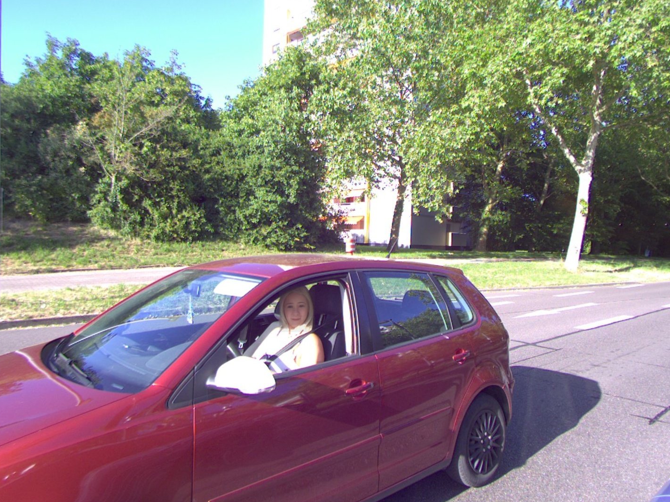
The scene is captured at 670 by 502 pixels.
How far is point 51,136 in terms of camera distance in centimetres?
2022

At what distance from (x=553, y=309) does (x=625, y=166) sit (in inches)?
1792

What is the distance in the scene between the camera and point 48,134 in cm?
2021

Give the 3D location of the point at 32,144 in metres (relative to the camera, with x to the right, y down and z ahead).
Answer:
(-13.54, -4.58, 20.12)

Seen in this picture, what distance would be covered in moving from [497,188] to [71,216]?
29.3m

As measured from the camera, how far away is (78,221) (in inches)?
743

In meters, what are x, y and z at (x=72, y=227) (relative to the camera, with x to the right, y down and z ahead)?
(-10.57, -0.90, 18.20)

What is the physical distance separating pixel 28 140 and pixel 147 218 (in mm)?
6630

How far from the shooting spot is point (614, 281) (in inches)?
817

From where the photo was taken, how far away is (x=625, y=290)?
17.3 m

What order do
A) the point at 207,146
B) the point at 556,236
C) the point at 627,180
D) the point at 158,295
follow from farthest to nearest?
the point at 627,180 → the point at 556,236 → the point at 207,146 → the point at 158,295

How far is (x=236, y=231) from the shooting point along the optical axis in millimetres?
21742

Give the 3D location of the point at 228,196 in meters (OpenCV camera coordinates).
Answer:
(-5.17, -2.55, 22.18)

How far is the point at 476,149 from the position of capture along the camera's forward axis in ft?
96.9

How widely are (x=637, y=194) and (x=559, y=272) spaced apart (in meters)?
38.0

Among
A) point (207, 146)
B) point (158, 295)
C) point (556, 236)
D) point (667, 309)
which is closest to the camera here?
point (158, 295)

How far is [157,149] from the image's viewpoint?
1942 centimetres

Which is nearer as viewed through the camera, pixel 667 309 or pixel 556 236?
pixel 667 309

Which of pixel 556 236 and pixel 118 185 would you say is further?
pixel 556 236

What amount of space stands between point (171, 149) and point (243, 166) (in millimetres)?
3374

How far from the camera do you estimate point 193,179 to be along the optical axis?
21317 millimetres

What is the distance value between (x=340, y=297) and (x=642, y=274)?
25.2 metres

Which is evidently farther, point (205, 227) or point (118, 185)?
point (205, 227)
